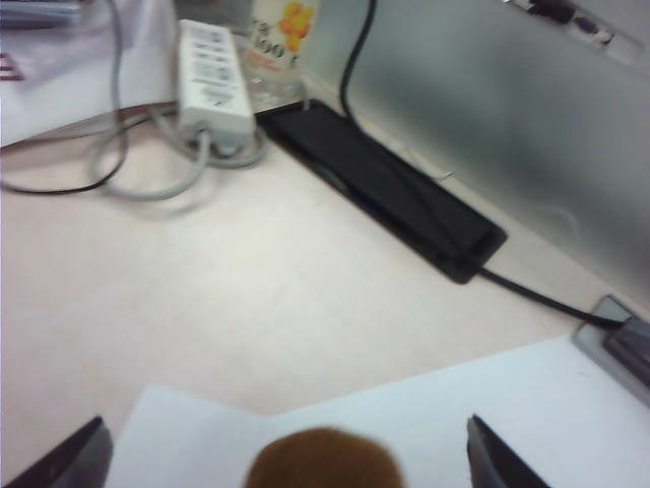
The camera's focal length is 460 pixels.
**Question:** How big is the sideways gap from the hand to the kiwi at x=323, y=461, and which way? Reply in plain English.
**Answer:** Should be 0.6 centimeters to the right.

**Question:** In the eye-in-hand camera, how far vertically is the kiwi at x=323, y=461 from the gripper's approach line? Reply in plain English.
**Answer:** Go 5.5 centimeters down.

**Question:** Distance from the jaw tips to the kiwi at x=323, y=461 along the approach axis? Reply in plain English.
**Answer:** 2.8 centimeters or so.

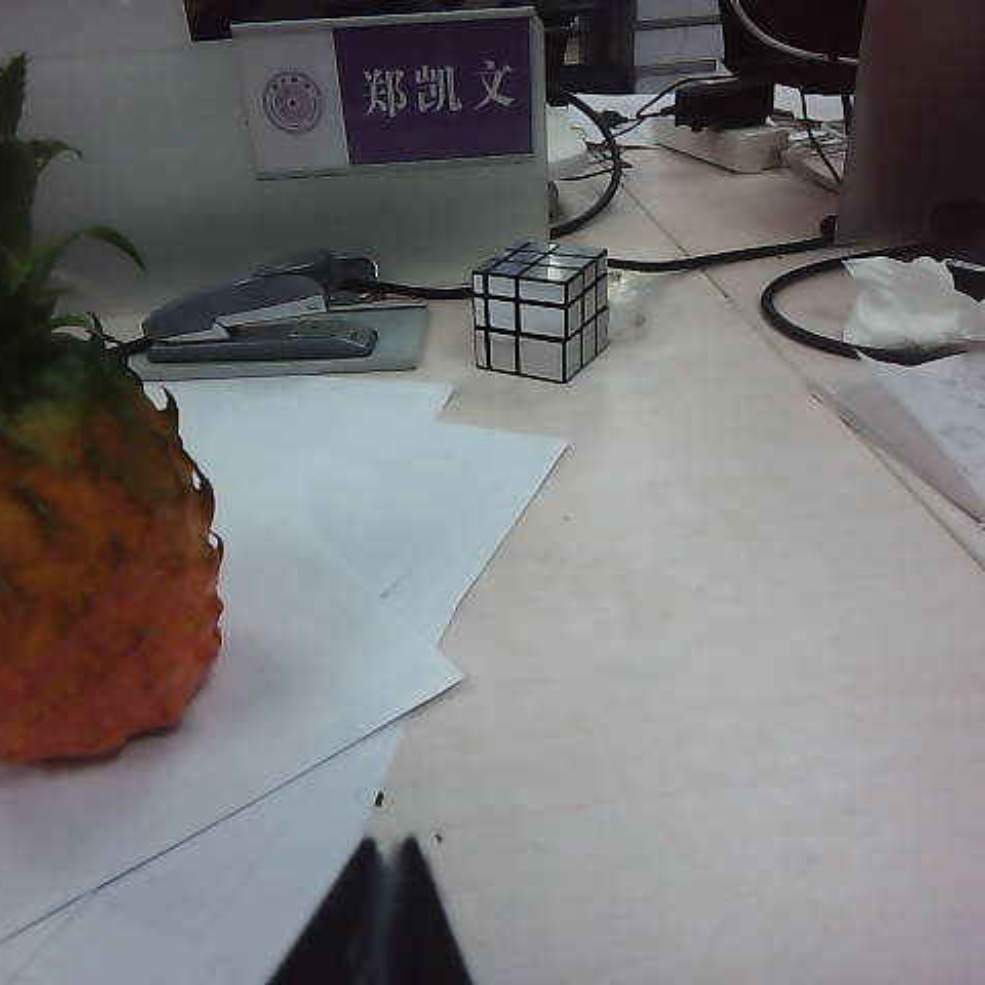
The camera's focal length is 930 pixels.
**Question:** How big is the sideways gap from the hand to the pineapple at x=13, y=557, and which way? Reply in plain English.
**Answer:** Should be 11.5 centimeters to the left.

**Question:** Distance from the jaw tips to the pineapple at x=13, y=557 along the approach axis? Reply in plain English.
**Answer:** 13.6 centimeters or so.

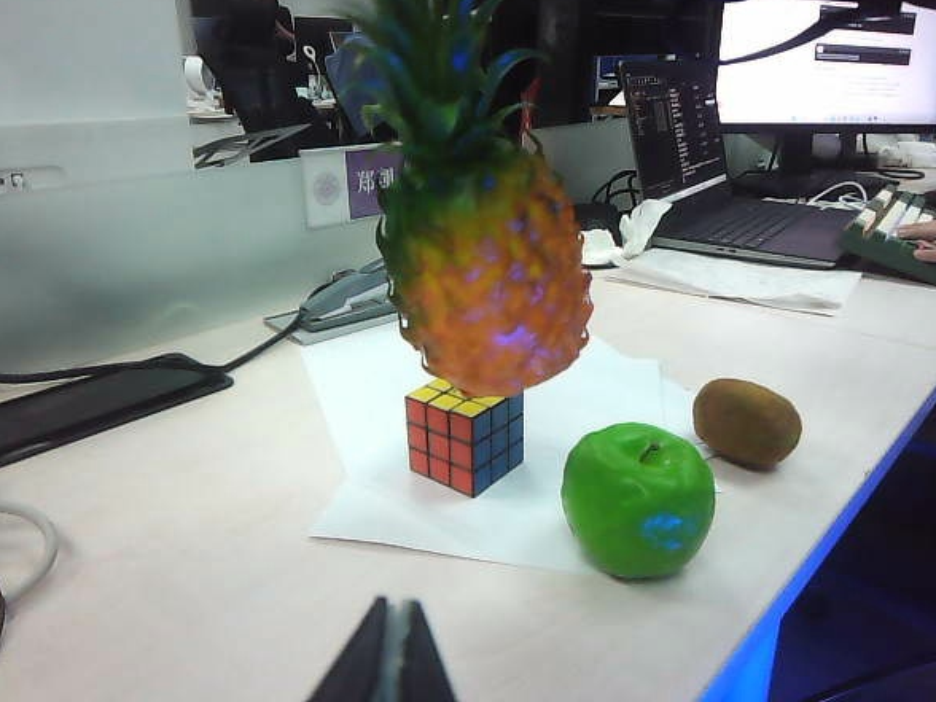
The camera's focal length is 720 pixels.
**Question:** How big is the sideways gap from the hand to the multicoloured puzzle cube at x=465, y=436, and which way? Reply in plain English.
**Answer:** Should be 0.5 centimeters to the right.

**Question:** Distance from the jaw tips to the kiwi at x=744, y=424 along the approach axis? Reply in plain English.
**Answer:** 32.5 centimeters or so.

